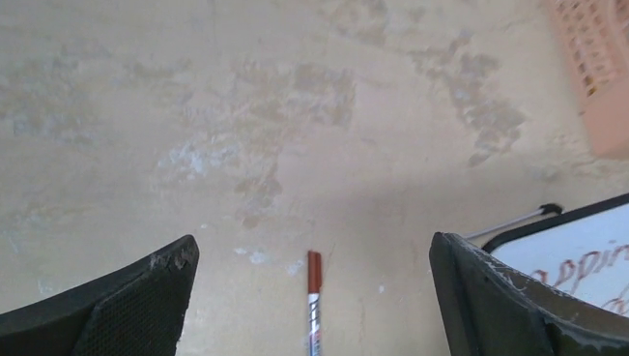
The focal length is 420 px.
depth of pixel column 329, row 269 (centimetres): 41
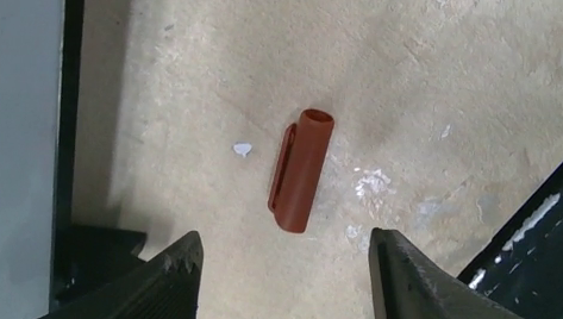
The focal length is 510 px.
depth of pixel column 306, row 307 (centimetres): 21
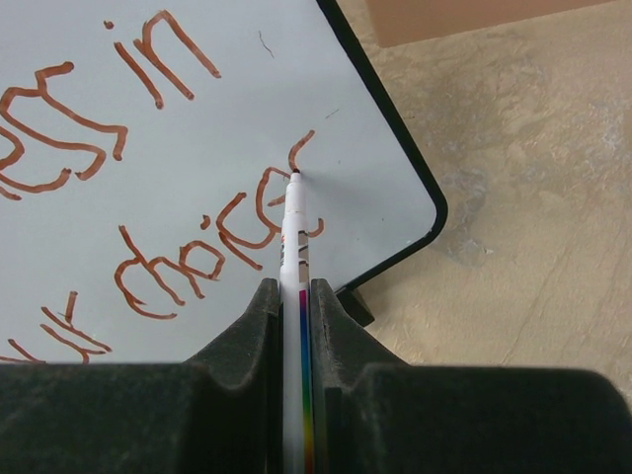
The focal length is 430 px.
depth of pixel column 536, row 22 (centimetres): 26
